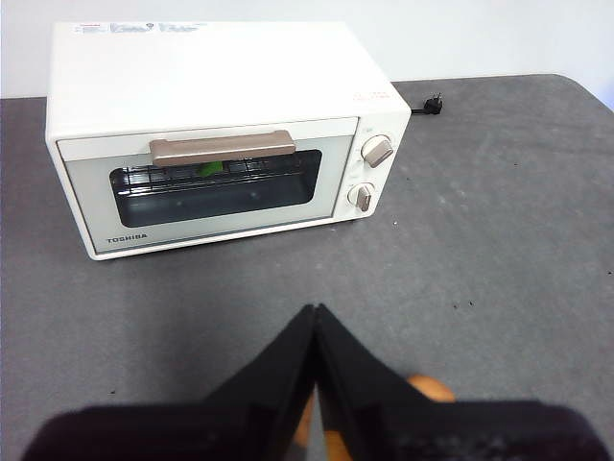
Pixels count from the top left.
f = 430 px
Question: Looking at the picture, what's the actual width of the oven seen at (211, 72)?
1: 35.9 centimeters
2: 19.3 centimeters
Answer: 1

